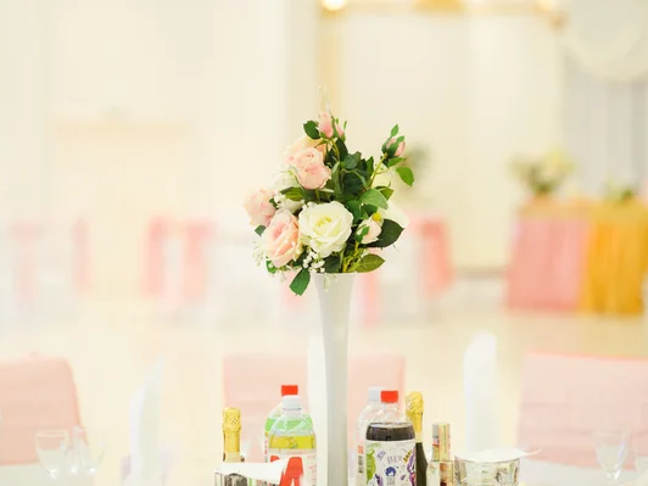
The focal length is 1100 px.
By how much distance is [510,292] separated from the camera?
1043 cm

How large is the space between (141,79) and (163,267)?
13.1 feet

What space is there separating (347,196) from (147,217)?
11488 mm

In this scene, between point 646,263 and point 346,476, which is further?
point 646,263

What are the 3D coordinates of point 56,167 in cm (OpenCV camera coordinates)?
(-319, -90, 1310)

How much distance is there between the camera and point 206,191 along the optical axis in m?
12.3

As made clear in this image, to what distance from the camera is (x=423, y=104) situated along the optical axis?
12.5 metres

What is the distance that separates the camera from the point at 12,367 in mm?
2575

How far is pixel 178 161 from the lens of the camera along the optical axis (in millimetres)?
13129

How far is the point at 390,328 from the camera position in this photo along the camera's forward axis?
9145 mm

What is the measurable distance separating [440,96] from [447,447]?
35.3ft

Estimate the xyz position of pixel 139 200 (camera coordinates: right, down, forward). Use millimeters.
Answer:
(-2218, -512, 13181)

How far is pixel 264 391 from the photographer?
2696 millimetres

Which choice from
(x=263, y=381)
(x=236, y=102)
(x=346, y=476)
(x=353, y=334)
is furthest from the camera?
(x=236, y=102)

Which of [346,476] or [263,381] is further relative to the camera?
[263,381]

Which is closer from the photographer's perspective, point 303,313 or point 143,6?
point 303,313

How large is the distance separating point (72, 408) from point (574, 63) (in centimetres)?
1049

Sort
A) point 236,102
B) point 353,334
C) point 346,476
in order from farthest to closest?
point 236,102 > point 353,334 > point 346,476

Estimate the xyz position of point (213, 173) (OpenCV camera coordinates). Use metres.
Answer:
(-1.23, -0.77, 12.21)

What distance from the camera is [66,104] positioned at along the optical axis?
12785mm

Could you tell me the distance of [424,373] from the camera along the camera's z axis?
6.74 meters

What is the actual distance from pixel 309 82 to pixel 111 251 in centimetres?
384

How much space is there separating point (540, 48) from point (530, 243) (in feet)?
10.0
